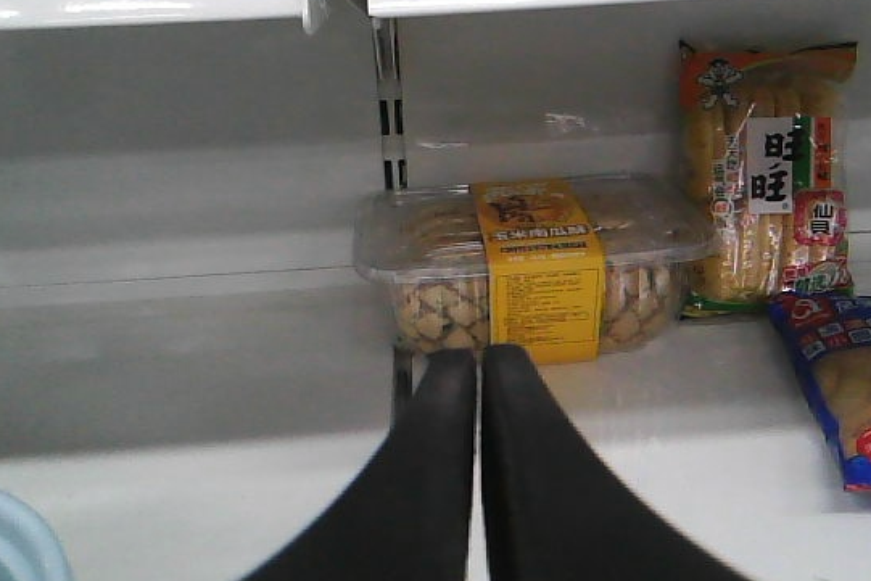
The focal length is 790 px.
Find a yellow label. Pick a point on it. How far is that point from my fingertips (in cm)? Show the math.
Where the fingertips would meet: pixel (476, 405), depth ≈ 12.0 cm
Yellow label: pixel (546, 258), depth ≈ 49.8 cm
Ahead = object depth − fingertip depth = 49.8 − 12.0 = 37.8 cm
Right of the fingertips ≈ 4.4 cm
Down from the fingertips ≈ 0.2 cm
Distance = √(ahead² + right² + down²) = √(37.8² + 4.4² + 0.2²) = 38.1 cm
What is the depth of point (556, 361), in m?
0.542
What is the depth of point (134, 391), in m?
0.541
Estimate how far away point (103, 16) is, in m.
0.241
